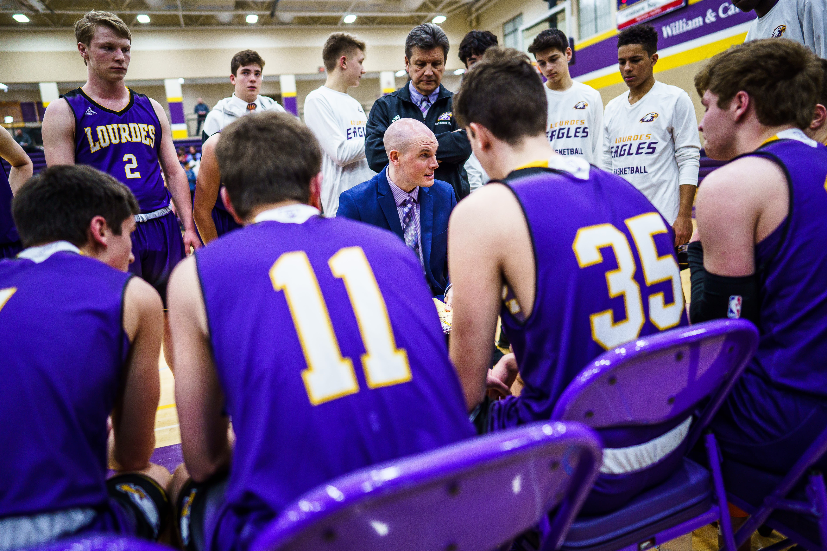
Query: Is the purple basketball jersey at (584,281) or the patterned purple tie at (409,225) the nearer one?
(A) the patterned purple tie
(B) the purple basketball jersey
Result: (B) the purple basketball jersey
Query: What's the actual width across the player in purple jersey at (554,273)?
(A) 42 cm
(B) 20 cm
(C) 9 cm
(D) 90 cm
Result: (A) 42 cm
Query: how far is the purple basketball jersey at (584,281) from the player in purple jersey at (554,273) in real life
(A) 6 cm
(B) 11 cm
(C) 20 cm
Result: (A) 6 cm
